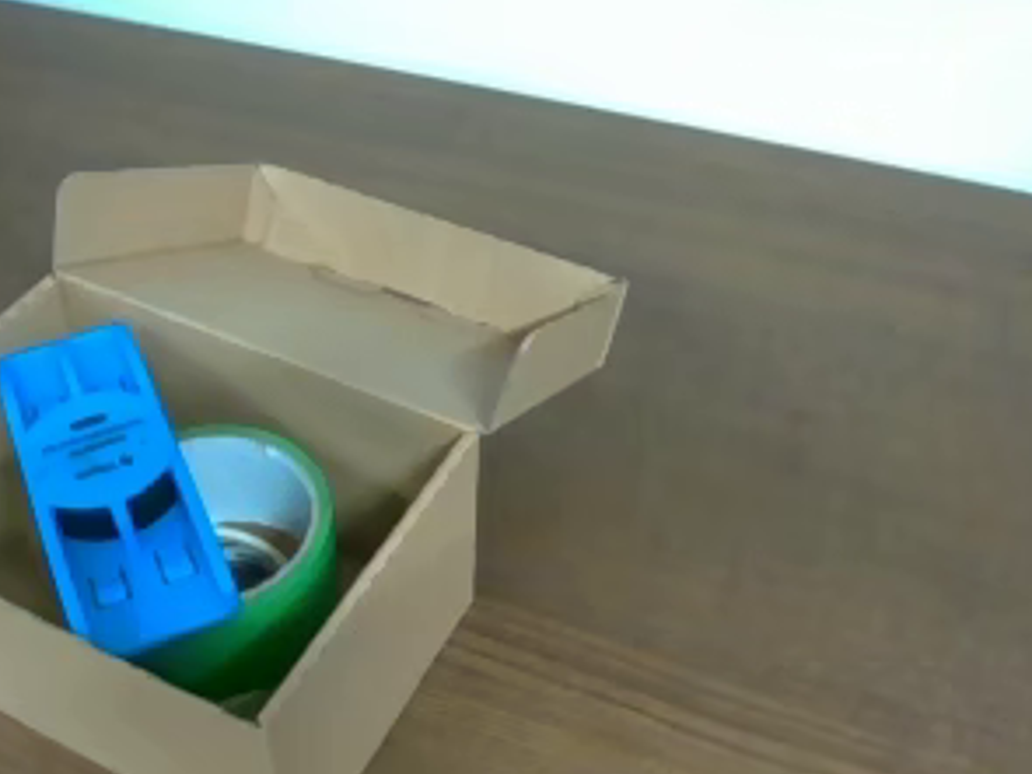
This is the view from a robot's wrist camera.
The blue case at pixel 141,572 narrower than 2.9 centimetres?
1) Yes
2) No
Answer: 2
Would the green tape roll have to shift to the right or to the left to be centred horizontally in the shot?
1) left
2) right
Answer: 2
